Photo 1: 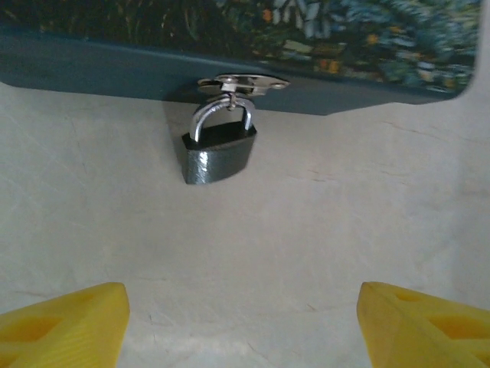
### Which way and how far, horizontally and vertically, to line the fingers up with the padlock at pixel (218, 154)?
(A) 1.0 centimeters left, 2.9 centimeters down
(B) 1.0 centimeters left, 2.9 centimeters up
B

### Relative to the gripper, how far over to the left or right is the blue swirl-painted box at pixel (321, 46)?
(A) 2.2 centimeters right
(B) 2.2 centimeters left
A

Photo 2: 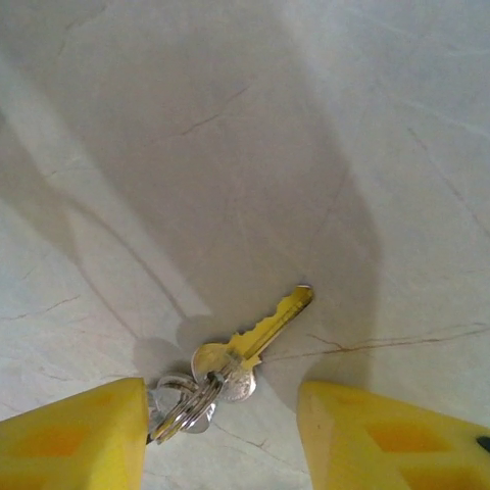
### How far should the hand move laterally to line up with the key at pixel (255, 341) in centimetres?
0.7 centimeters right.

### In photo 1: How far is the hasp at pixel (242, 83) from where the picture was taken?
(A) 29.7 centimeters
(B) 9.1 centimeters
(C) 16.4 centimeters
B

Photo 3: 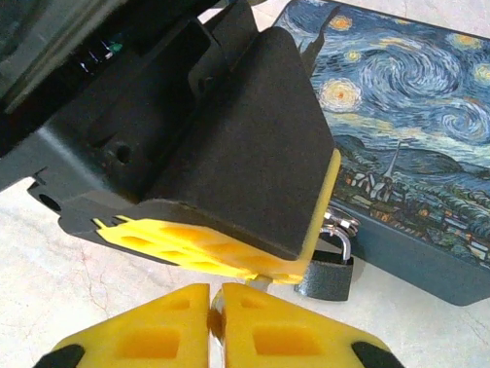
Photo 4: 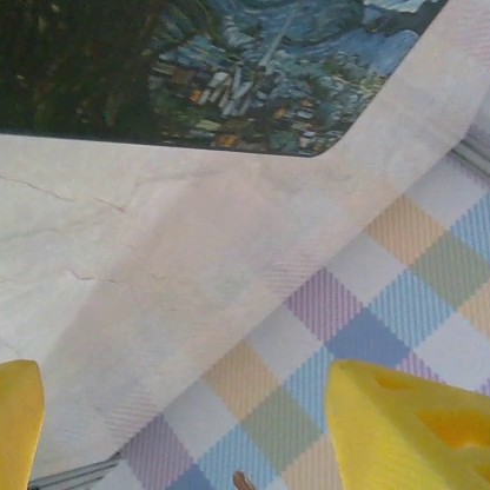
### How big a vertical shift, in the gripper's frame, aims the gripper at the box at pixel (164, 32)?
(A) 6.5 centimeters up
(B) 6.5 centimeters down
A

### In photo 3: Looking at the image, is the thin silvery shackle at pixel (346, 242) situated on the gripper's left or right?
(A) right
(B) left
A

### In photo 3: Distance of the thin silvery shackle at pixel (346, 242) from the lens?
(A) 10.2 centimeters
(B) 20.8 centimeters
B

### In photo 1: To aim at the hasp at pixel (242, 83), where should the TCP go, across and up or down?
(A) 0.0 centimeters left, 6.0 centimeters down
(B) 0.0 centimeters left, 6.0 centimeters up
B

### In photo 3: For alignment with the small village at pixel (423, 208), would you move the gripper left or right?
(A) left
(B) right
B

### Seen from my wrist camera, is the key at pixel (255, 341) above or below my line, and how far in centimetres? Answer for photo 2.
1.3 centimeters up.

